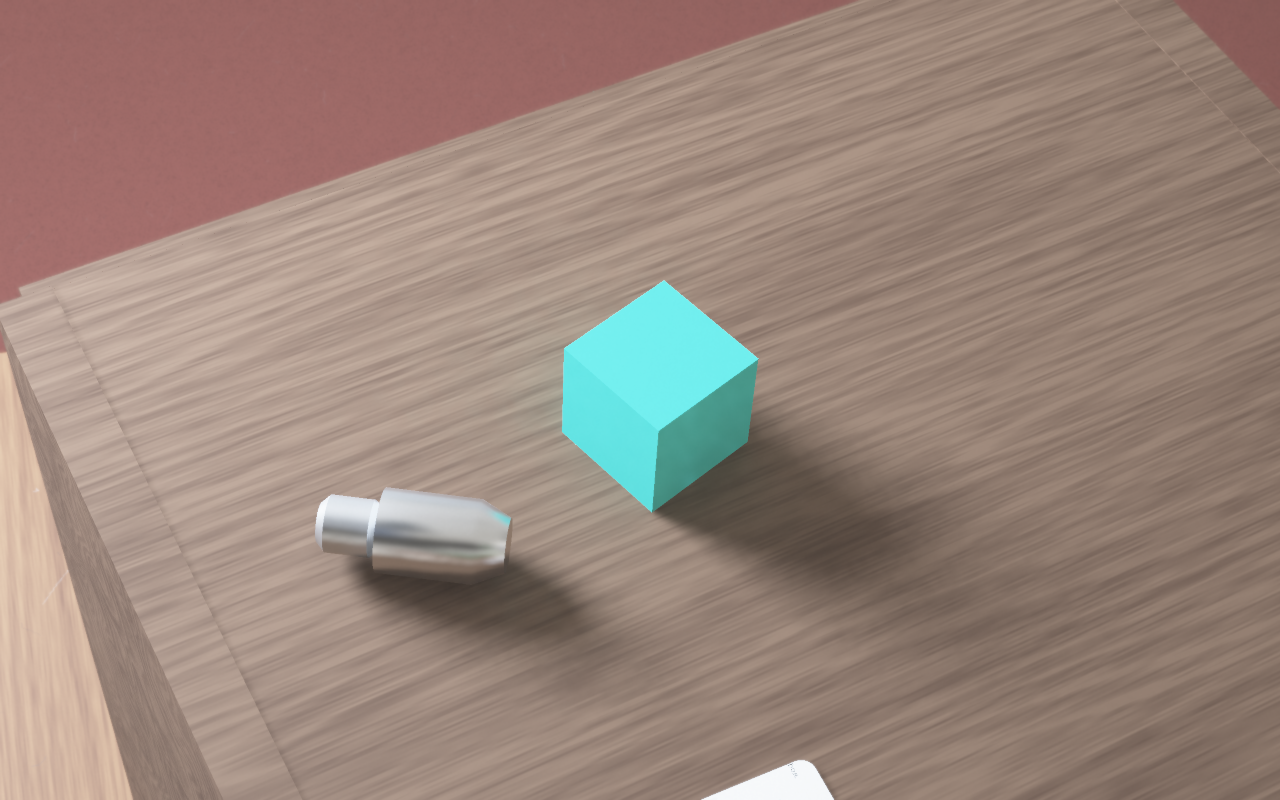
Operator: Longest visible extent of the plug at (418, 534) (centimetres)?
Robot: 4.4
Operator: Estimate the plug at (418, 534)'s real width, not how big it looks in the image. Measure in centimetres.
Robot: 1.9
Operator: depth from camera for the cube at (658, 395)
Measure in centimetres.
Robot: 50.6
